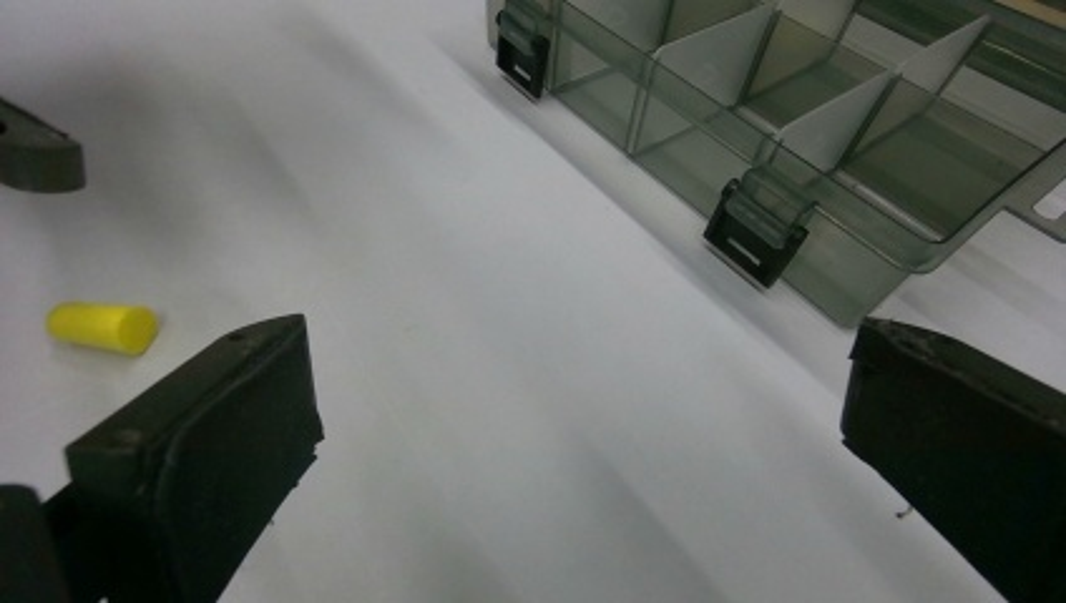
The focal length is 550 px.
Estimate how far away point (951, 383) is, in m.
0.068
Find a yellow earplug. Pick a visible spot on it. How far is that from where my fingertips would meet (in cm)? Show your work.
Where the fingertips would meet: at (575, 332), depth ≈ 11.2 cm
Yellow earplug: at (99, 325), depth ≈ 13.9 cm
Ahead = object depth − fingertip depth = 13.9 − 11.2 = 2.7 cm
Right of the fingertips ≈ -12.0 cm
Down from the fingertips ≈ 0.0 cm
Total distance = √(ahead² + right² + down²) = √(2.7² + (-12.0)² + 0.0²) = 12.3 cm
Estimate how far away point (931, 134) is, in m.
0.215
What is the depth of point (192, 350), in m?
0.149
